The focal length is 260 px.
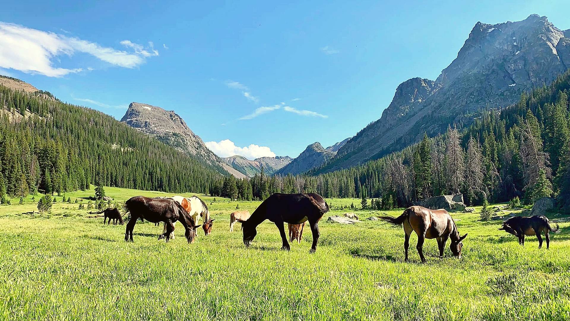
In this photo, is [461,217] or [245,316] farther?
[461,217]

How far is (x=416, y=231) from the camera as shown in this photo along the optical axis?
448 inches

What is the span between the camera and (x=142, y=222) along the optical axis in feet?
90.5

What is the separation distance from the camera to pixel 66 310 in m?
3.81

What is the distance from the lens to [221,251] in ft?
32.6

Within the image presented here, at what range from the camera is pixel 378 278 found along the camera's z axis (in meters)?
7.02

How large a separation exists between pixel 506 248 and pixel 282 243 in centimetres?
1131

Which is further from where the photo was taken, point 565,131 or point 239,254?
point 565,131

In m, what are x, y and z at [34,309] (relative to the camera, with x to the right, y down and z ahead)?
(-3.63, 2.16, 3.77)

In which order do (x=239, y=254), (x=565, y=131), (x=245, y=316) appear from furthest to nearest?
(x=565, y=131), (x=239, y=254), (x=245, y=316)

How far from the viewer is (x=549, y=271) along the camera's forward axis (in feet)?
29.1

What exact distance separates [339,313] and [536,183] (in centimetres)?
5923

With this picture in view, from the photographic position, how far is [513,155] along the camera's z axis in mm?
74500

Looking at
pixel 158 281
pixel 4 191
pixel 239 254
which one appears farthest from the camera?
pixel 4 191

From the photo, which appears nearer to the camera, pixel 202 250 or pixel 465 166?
pixel 202 250

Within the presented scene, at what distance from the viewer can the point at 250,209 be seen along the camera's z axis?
224 ft

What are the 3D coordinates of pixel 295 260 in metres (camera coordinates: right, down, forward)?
(0.35, 3.40, 8.89)

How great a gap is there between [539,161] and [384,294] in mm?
70690

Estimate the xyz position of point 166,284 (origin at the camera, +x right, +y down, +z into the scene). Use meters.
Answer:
(-2.49, 2.60, 5.44)

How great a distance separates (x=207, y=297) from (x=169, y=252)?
5491 millimetres

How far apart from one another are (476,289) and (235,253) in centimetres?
733

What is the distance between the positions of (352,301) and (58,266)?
23.2ft

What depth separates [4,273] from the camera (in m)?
5.52
